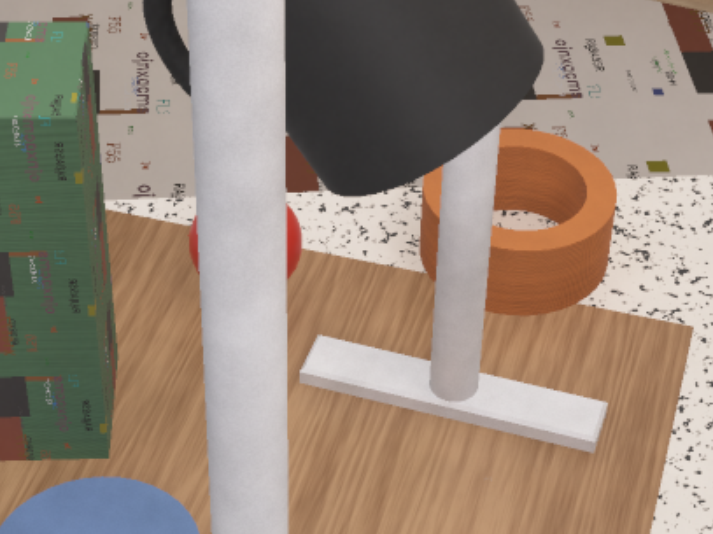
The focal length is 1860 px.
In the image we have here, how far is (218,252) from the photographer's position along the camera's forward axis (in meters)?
0.536

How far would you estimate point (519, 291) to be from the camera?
1022mm

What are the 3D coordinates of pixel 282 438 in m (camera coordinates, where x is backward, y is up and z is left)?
(-0.595, -0.054, 0.023)

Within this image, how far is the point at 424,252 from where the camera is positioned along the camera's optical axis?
1.055 m

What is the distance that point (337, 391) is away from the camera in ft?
3.228

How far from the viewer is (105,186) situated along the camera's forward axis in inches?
85.86

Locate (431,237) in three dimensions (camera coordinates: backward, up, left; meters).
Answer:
(-1.037, 0.017, -0.042)

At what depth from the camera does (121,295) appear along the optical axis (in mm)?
1041

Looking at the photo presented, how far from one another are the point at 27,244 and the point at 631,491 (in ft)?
1.062

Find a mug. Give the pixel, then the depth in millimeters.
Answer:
(372, 14), 572 millimeters

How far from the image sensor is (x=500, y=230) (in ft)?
3.328

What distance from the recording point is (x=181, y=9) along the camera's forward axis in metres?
2.461

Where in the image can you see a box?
(20, 235)
